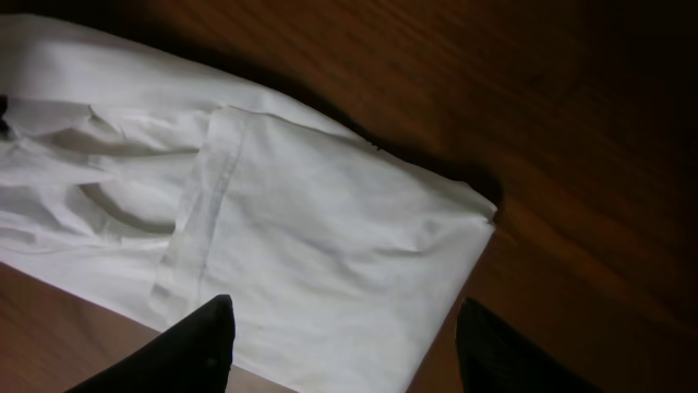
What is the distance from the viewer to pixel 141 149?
25.4 centimetres

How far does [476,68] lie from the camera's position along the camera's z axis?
0.225 meters

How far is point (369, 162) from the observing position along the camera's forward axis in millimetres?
240

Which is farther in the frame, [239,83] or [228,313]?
[239,83]

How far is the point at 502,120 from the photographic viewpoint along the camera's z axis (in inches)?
9.00

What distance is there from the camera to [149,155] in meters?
0.254

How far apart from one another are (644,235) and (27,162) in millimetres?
412

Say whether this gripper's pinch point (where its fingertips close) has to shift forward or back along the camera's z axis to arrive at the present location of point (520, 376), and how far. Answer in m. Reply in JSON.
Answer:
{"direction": "back", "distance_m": 0.033}

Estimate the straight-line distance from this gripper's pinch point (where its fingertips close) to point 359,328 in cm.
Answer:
17.3

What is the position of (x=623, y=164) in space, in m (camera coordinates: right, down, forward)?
(0.179, -0.020, 0.225)

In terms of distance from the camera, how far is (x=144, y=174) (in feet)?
0.837

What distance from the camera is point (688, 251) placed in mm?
230

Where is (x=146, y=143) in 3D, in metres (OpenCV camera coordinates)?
(-0.143, -0.037, 0.253)

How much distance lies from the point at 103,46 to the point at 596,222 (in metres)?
0.348

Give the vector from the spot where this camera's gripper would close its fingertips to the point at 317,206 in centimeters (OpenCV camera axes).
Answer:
(-1.9, -2.7, 15.2)

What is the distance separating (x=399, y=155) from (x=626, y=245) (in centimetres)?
16.2

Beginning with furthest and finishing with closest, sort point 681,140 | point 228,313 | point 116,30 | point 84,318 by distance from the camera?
point 84,318 → point 116,30 → point 681,140 → point 228,313

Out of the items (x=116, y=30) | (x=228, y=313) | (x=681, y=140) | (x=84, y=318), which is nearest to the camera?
(x=228, y=313)

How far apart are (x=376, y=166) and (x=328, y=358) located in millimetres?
145

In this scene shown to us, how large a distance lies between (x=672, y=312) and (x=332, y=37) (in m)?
0.293

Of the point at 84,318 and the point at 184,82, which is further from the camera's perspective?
the point at 84,318

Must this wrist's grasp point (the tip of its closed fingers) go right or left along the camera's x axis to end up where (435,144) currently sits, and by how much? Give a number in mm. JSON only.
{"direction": "right", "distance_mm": 60}

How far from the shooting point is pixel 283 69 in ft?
0.778

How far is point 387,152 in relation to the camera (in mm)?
239

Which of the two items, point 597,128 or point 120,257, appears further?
point 120,257

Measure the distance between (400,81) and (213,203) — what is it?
0.155 m

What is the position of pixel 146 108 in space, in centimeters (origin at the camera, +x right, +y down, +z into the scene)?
(-14.0, -6.1, 24.8)
